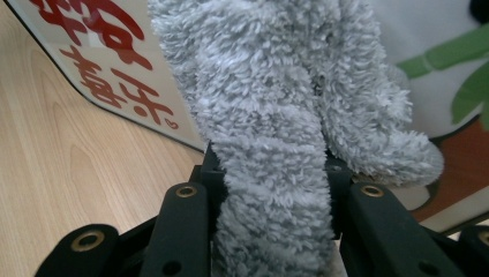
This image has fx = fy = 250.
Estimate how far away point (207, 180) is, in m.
0.078
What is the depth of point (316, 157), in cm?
7.2
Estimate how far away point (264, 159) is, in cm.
7.1
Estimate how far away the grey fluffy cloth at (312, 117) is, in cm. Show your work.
Actual span ≈ 6.1 cm
Opposite edges: (211, 145), (408, 92)
Span in the image = √((408 − 211)² + (145 − 92)²) = 204 px
Depth = focal length × actual span / span in the image = 250 × 6.1 / 204 = 7.5 cm
